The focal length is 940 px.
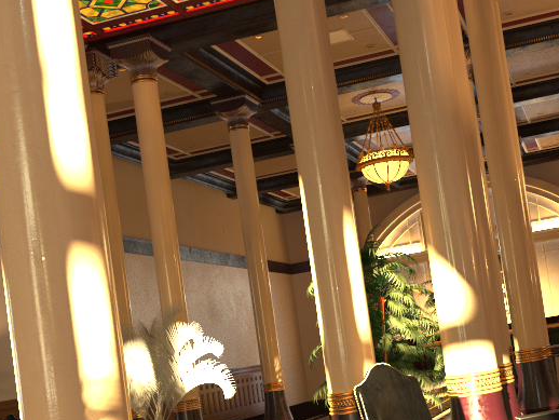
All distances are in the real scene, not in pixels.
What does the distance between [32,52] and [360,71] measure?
45.4 feet

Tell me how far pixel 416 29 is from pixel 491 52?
16.2ft

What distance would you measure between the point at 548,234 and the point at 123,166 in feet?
42.3

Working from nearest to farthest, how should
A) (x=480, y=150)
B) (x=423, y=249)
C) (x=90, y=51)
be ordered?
(x=90, y=51)
(x=480, y=150)
(x=423, y=249)

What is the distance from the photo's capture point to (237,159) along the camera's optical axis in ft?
54.3

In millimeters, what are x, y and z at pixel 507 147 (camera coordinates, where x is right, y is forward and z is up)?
(2644, 10798, 730)

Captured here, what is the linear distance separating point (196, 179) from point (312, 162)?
16956mm

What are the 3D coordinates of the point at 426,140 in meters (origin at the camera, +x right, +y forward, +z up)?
(0.97, 6.22, 0.46)

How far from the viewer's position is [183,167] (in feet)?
72.1

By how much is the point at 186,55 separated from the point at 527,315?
6.74 metres

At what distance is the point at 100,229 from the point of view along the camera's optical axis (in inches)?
128

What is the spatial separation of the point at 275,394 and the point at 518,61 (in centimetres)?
772

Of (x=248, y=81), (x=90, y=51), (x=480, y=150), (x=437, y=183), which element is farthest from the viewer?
(x=248, y=81)

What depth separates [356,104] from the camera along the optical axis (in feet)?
63.3

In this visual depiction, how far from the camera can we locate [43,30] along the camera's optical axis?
3258 mm

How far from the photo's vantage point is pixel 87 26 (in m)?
13.5

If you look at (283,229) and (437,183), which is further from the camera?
(283,229)

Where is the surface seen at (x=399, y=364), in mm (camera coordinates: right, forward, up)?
(902, 6792, -1135)

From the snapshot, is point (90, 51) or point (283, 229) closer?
point (90, 51)

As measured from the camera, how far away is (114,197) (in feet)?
44.4

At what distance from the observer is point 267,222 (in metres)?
28.4

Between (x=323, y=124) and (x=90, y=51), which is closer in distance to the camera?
(x=323, y=124)

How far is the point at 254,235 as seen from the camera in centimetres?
1632
